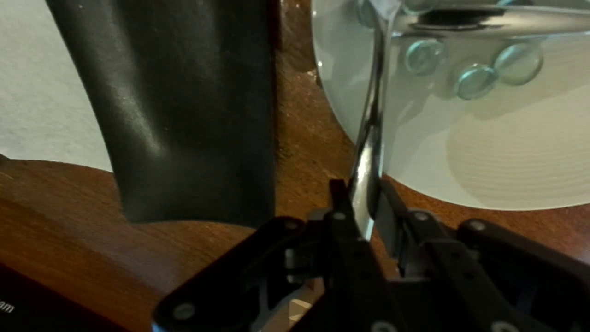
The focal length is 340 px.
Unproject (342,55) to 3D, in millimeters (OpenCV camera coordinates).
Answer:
(22, -56, 167)

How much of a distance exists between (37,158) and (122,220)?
78 mm

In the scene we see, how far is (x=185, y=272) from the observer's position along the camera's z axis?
0.328 m

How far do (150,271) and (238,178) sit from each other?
0.640ft

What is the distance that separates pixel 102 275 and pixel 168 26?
295mm

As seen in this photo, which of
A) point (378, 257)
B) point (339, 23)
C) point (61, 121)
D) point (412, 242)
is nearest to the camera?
point (412, 242)

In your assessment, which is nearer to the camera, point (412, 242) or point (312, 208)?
point (412, 242)

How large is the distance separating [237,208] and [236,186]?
1.6 cm

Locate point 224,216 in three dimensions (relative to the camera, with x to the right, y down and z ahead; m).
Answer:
(-0.047, 0.031, 0.218)

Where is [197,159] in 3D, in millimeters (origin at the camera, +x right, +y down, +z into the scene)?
(-59, -5, 201)

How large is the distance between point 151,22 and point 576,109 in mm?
218

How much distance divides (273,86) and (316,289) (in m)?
0.211

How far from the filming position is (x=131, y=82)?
0.178 m

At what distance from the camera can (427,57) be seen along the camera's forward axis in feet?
0.553

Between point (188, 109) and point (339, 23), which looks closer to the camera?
point (339, 23)

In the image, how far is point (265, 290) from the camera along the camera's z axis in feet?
0.349

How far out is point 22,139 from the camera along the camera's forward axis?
9.08 inches

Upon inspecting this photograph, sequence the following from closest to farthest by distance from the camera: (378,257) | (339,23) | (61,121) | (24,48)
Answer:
(339,23) → (24,48) → (61,121) → (378,257)

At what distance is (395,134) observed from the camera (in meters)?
0.191

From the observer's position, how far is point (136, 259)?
32.3cm

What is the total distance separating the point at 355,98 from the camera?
0.180m

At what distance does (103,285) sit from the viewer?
14.12 inches

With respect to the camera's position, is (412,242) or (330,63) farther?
(330,63)
